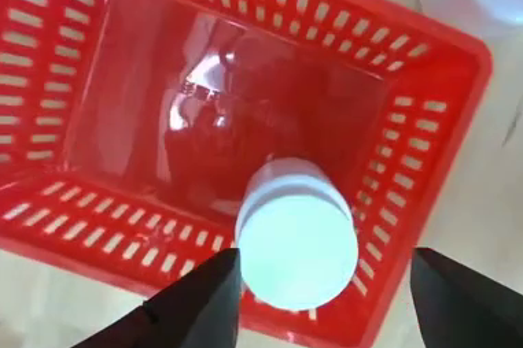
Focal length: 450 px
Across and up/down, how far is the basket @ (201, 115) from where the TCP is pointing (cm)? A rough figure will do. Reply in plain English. Jog 5 cm to the left and 2 cm up.
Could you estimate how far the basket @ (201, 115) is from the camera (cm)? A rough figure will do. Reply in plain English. The basket @ (201, 115) sits about 19 cm away.
